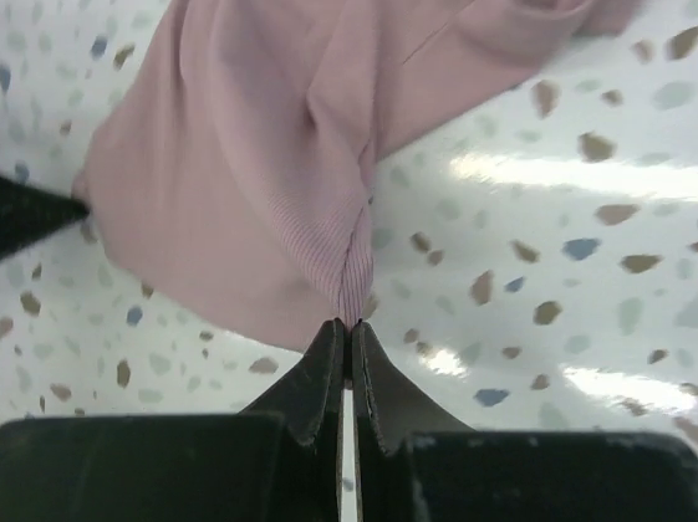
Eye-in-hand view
Operator: How much more distant from the viewpoint is the spot at (80, 404) than the spot at (373, 164)?
Robot: about 7.6cm
Operator: Which object, the spot at (1, 168) or the spot at (194, 444), has more distance to the camera?
Robot: the spot at (1, 168)
Operator: Work out how far the spot at (514, 103) is from the spot at (1, 168).
Robot: about 38.1cm
